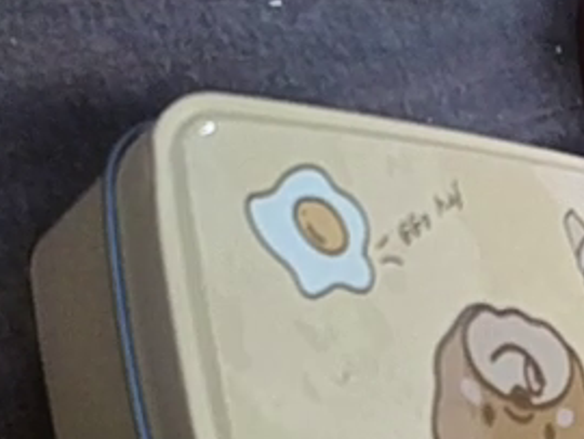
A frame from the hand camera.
- Of the spot at pixel (7, 70) and the spot at pixel (277, 40), is the latter farther from the camera? True or false?
- True.
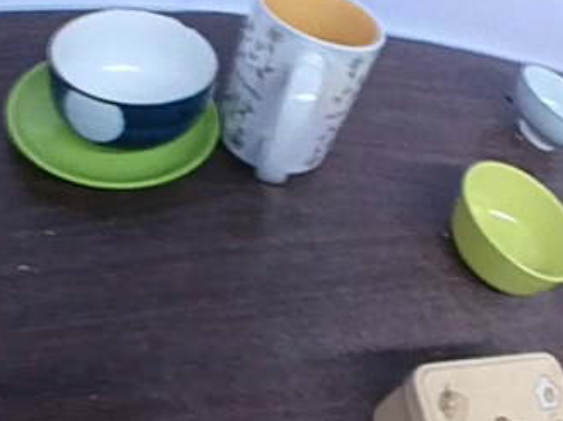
- Of the spot at pixel (560, 334) and the spot at pixel (267, 315), is the latter farther from the camera? True or false?
- False.
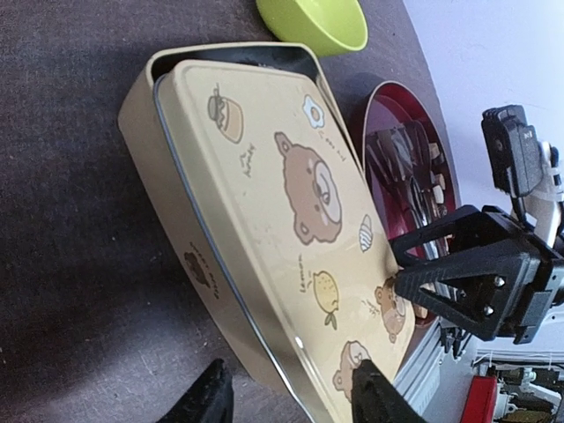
- Of the spot at pixel (308, 226) and the spot at pixel (241, 233), is the latter farther from the camera? True or false?
- False.
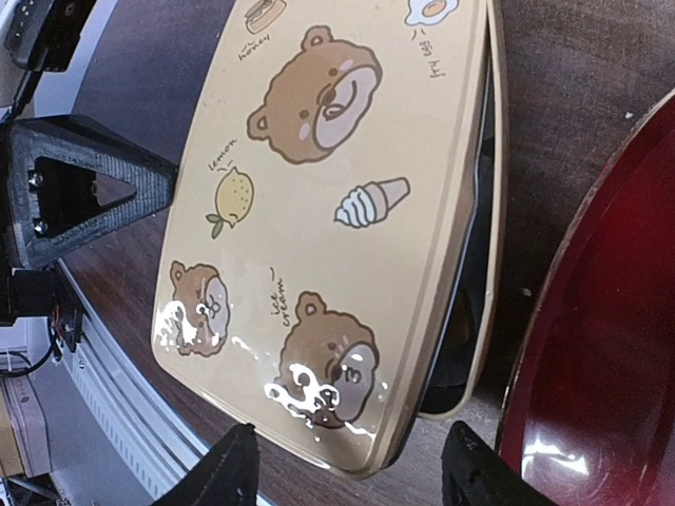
- Of the spot at pixel (438, 413) and the spot at pixel (207, 106), is the latter farther from the camera? True or false?
- True.
